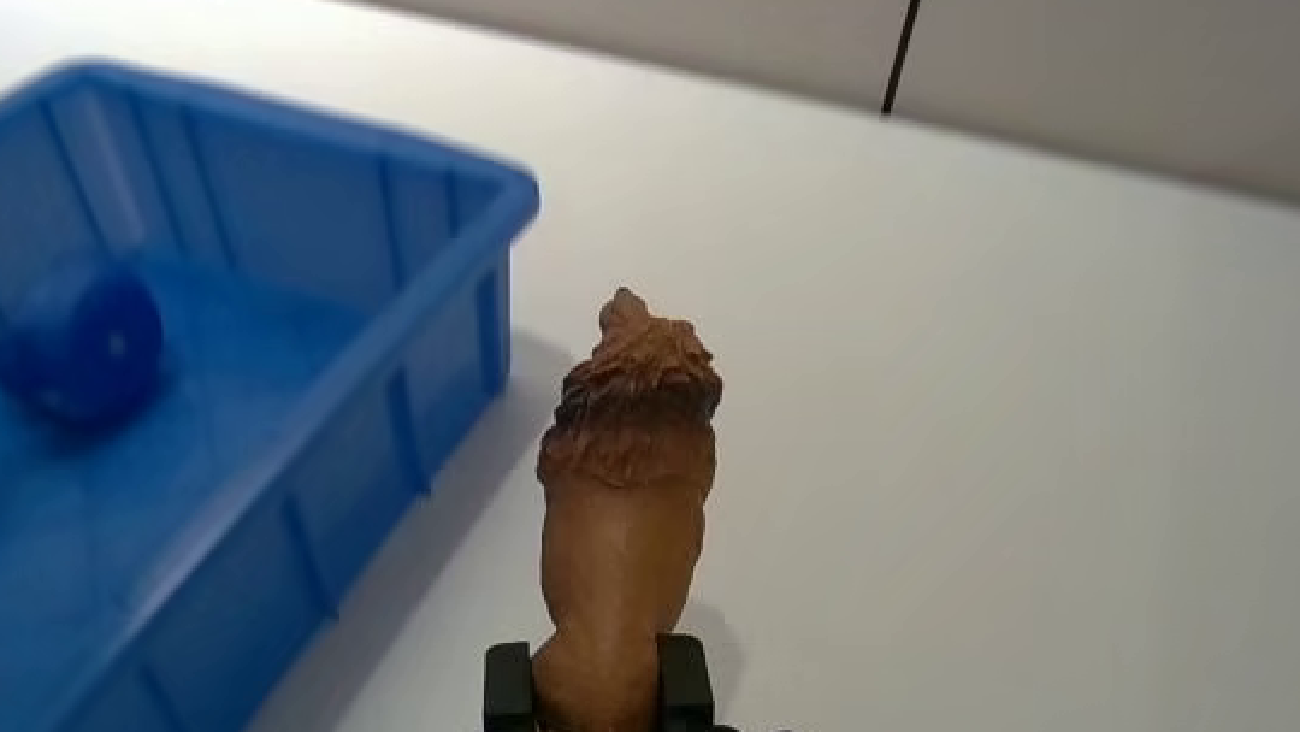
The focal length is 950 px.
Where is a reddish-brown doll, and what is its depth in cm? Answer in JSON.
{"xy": [631, 468], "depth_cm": 17.1}
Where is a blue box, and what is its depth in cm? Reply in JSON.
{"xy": [294, 124], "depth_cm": 29.1}
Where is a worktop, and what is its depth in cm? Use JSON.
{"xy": [1053, 458], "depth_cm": 29.6}
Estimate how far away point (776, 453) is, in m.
0.296
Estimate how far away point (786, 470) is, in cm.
29.2
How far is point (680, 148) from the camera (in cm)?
42.2
